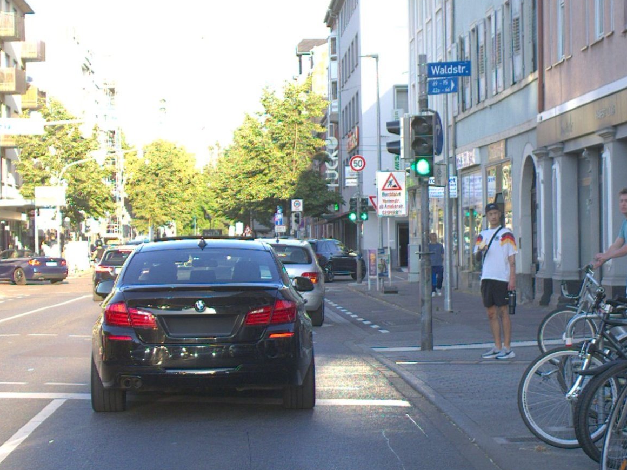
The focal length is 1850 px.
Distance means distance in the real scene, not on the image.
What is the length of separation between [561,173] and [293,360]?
24161mm

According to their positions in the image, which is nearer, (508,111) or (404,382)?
(404,382)

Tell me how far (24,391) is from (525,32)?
2796cm

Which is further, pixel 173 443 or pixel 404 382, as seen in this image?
pixel 404 382

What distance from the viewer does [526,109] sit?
4318cm

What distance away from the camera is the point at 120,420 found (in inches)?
599

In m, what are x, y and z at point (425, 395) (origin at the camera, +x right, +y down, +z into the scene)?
(1.04, 1.49, 17.23)

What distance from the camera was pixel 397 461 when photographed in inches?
490

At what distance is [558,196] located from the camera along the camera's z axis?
38006 mm

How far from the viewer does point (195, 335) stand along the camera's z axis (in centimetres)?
1459

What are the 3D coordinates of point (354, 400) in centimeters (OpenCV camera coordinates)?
(36, 147, 1649)

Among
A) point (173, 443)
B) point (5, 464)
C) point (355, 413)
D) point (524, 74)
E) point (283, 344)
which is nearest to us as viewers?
point (5, 464)

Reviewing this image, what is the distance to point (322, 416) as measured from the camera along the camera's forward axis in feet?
50.1

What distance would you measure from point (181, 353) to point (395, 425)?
1764 millimetres

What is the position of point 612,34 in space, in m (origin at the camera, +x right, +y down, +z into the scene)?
(5.31, -3.55, 33.16)

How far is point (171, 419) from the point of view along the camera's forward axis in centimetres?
1517

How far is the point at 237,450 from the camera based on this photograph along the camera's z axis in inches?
508

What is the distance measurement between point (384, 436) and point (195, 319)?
6.04 ft

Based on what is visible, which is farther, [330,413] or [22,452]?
[330,413]

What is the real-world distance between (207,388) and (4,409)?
250 cm

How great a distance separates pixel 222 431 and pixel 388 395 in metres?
3.27

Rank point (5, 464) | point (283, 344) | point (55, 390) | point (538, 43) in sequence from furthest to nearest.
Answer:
point (538, 43) > point (55, 390) > point (283, 344) > point (5, 464)

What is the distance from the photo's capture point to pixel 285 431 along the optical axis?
14155 mm
